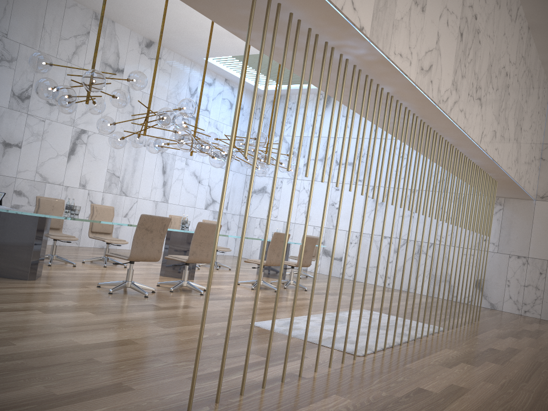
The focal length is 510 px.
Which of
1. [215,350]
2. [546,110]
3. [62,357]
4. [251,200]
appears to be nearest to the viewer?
[62,357]

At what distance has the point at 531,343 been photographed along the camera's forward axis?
7.15 metres

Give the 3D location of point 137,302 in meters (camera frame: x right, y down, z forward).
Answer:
(-1.53, 1.10, 5.71)

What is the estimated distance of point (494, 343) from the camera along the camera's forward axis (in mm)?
6661

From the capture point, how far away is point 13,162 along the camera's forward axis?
9622mm

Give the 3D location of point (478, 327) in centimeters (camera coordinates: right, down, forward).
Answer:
(322, 192, 795)

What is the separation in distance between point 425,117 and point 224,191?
3.37 meters

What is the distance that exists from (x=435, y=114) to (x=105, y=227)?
6.00 meters

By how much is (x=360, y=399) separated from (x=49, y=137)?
8.83 meters

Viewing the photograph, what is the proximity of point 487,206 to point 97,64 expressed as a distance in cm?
834

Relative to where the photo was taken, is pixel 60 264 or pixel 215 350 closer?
pixel 215 350

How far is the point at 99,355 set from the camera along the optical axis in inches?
141

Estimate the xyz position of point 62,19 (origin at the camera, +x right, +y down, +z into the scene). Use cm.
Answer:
(-424, -374, 1012)

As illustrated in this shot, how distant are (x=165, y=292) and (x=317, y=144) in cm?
388

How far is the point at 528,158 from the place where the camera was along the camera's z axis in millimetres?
9672

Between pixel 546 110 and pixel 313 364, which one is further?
pixel 546 110

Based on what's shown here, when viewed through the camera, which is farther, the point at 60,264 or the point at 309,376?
the point at 60,264

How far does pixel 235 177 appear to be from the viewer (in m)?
15.1

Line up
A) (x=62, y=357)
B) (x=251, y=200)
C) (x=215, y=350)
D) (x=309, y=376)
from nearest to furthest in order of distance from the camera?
(x=62, y=357) → (x=309, y=376) → (x=215, y=350) → (x=251, y=200)

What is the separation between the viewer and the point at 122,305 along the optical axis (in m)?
5.43

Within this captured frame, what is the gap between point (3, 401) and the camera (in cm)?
259

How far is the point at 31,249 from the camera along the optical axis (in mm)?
6060

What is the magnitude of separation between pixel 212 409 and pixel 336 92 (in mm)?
2356
